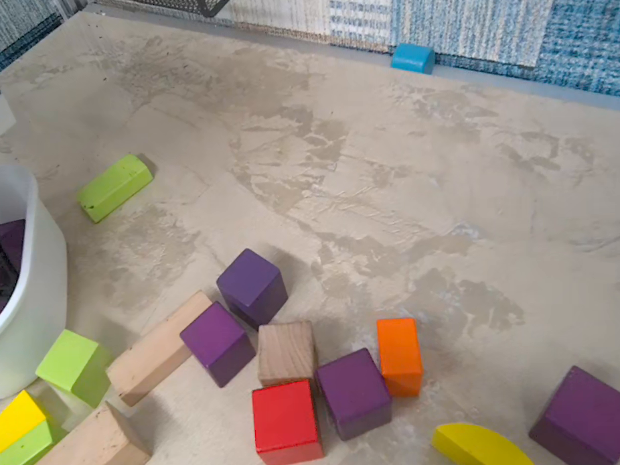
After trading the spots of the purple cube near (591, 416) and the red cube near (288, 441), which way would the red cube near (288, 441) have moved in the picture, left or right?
Right

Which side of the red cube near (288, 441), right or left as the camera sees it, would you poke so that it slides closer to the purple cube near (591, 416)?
Left

